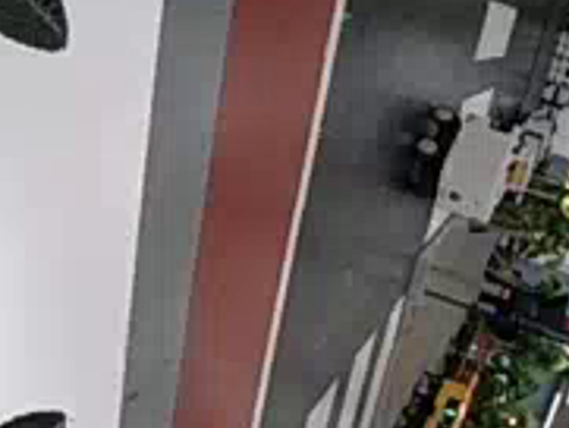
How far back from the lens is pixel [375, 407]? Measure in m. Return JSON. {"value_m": 6.943}
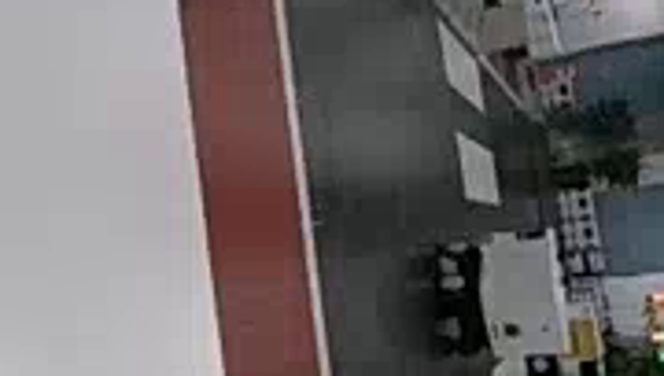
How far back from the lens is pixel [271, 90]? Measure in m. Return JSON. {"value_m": 2.971}
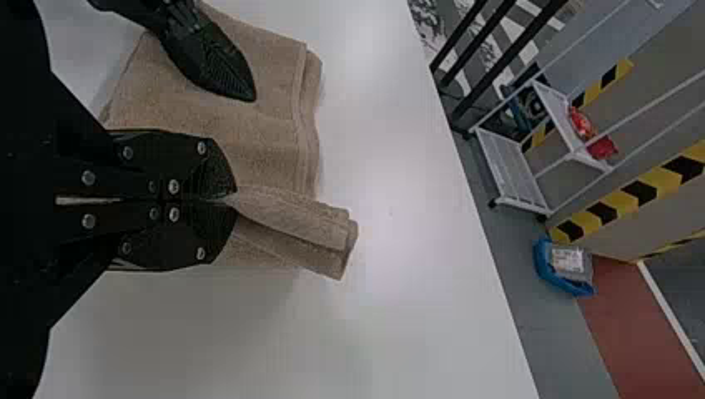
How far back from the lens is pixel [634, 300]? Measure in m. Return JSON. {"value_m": 2.138}
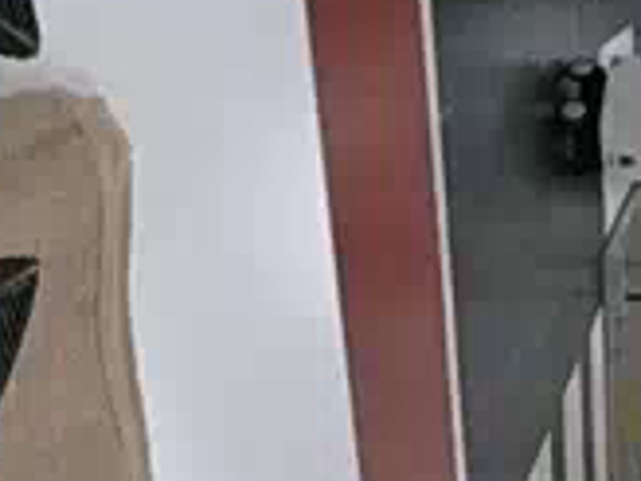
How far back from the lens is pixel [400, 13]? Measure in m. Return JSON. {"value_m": 2.814}
